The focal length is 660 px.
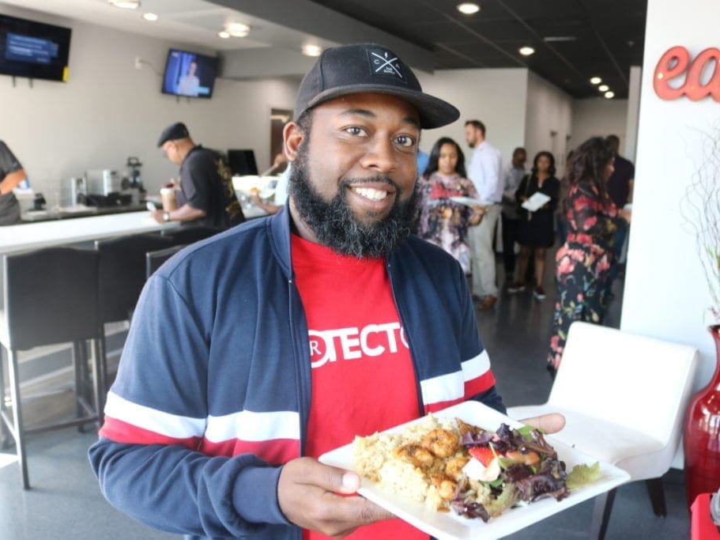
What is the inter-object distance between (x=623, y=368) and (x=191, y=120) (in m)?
7.20

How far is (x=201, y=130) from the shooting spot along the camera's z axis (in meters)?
8.96

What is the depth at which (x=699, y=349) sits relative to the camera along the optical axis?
3044mm

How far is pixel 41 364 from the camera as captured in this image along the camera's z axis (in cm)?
397

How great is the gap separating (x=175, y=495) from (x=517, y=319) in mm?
5351

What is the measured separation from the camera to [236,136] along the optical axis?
9.50 metres

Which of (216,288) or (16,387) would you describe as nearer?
(216,288)

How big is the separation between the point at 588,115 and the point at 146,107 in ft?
36.5

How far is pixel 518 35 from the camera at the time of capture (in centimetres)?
713

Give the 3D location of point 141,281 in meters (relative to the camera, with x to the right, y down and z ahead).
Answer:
(-1.16, 0.06, 3.51)

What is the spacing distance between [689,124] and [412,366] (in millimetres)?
2358

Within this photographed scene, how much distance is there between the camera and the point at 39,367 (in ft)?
13.0

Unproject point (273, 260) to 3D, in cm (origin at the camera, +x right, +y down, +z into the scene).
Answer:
(-14, -2, 111)

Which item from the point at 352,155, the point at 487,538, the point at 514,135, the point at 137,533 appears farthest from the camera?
the point at 514,135

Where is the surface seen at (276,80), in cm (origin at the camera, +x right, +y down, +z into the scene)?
(-127, -288, 1005)

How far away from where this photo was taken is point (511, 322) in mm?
5930

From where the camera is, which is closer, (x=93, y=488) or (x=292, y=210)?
(x=292, y=210)

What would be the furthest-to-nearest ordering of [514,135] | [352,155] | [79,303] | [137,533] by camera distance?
[514,135] → [79,303] → [137,533] → [352,155]

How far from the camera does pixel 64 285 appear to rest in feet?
10.0

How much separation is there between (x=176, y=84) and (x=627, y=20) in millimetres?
5250

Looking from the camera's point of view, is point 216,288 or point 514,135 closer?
point 216,288

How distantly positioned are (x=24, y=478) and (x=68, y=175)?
4900 millimetres

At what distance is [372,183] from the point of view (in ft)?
3.59
